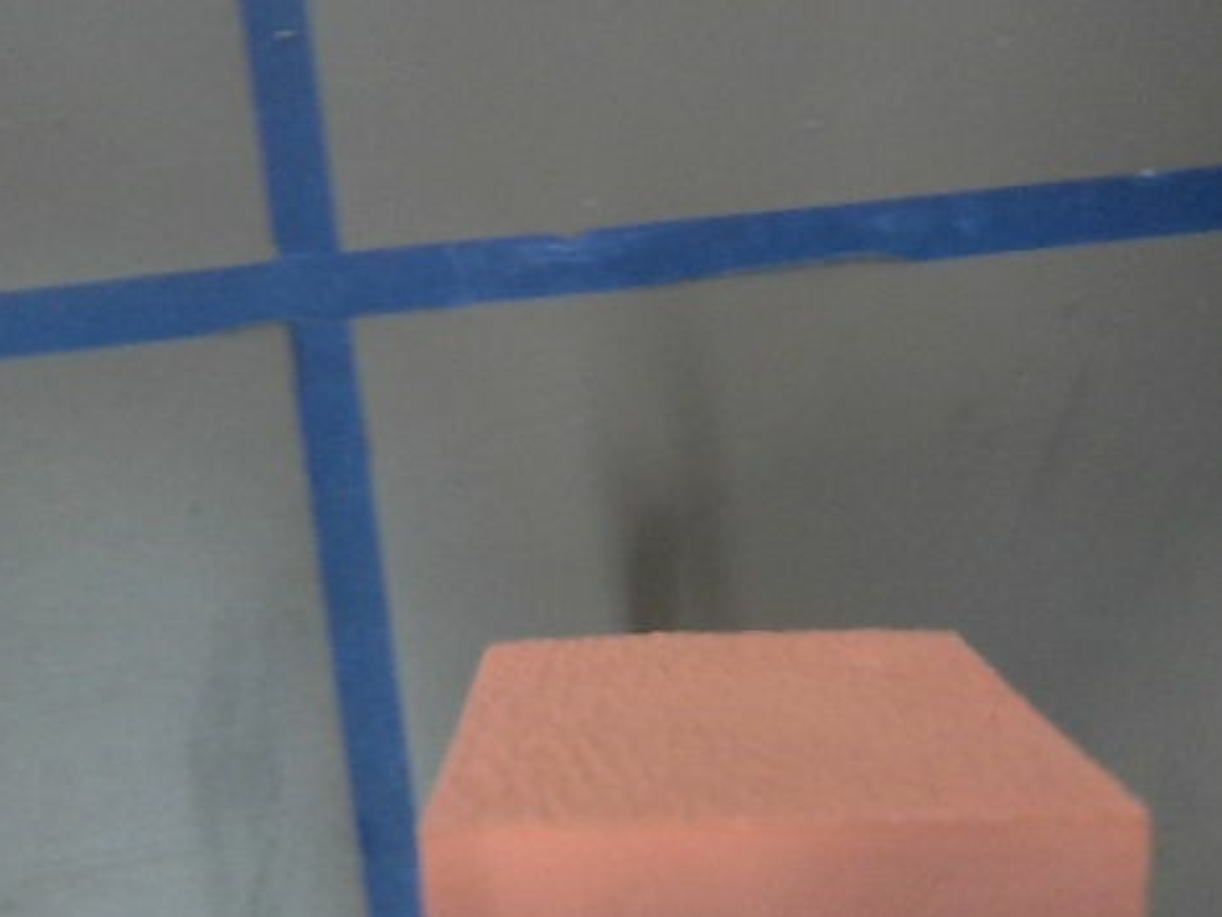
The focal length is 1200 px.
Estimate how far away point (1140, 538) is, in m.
0.189
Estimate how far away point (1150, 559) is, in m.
0.189
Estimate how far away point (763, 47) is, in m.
0.179
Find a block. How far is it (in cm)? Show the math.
Pixel: (737, 864)
Edge pixels: (424, 862), (1145, 862)
Apparent span = 1145 - 424 = 721 px
Physical span ≈ 6.1 cm
Depth = focal length · physical span / apparent span = 1200 · 6.1 / 721 = 10.2 cm
